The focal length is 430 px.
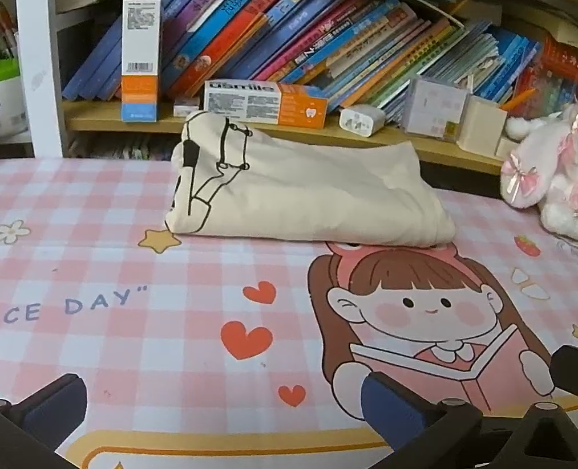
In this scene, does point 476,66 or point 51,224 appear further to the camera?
point 476,66

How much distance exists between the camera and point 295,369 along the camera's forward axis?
259 mm

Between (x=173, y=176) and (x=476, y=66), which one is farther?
(x=476, y=66)

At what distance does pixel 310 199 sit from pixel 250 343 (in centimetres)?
13.8

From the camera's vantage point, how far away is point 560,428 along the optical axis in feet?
0.251

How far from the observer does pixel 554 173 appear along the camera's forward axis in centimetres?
46.8

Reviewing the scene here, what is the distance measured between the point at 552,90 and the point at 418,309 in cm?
47.7

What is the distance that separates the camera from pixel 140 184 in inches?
16.49

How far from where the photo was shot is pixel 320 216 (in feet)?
1.167

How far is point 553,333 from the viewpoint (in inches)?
12.94

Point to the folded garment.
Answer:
(310, 199)

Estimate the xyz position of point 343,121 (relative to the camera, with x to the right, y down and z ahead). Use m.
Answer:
(0.071, -0.142, 0.522)

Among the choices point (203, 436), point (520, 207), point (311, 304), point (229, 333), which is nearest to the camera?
point (203, 436)

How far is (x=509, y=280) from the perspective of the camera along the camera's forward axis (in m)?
0.384

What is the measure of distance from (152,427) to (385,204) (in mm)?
263

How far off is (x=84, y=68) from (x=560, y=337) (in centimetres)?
61.4

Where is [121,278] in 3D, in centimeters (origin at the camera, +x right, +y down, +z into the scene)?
(-12.5, 3.3, 30.1)

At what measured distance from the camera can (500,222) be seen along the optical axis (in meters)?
0.484
